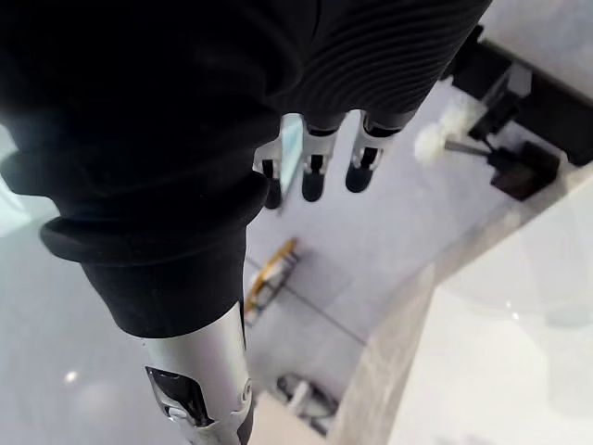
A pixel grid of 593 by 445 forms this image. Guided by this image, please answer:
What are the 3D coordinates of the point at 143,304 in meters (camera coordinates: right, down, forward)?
(-0.034, 0.017, 0.066)

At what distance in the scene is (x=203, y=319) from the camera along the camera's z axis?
72 millimetres

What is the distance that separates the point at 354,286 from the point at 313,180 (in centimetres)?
51.0

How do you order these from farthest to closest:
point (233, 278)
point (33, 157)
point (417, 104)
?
point (417, 104) → point (233, 278) → point (33, 157)

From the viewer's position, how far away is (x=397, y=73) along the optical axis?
2.93 inches

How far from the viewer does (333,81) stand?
75mm

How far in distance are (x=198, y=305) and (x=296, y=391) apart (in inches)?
40.78

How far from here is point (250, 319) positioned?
3.436 feet

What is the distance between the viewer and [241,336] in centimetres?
8.8

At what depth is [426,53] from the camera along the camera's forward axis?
6.9 centimetres

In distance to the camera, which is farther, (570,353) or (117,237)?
(570,353)

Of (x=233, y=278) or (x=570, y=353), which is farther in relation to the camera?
(x=570, y=353)

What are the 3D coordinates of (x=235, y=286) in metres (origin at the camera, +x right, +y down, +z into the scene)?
(-0.014, 0.014, 0.076)

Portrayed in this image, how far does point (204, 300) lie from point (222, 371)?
0.027 metres

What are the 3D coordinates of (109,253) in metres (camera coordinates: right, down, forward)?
(-0.035, 0.004, 0.056)

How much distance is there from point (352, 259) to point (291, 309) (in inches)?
12.75

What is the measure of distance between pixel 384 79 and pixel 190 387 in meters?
0.100

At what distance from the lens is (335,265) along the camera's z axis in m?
0.638

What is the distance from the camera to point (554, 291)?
0.920 ft

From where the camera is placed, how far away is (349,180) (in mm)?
164

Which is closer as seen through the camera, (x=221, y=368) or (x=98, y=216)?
(x=98, y=216)

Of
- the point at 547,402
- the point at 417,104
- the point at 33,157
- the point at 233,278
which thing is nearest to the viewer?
the point at 33,157

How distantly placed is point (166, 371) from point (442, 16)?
0.360 ft
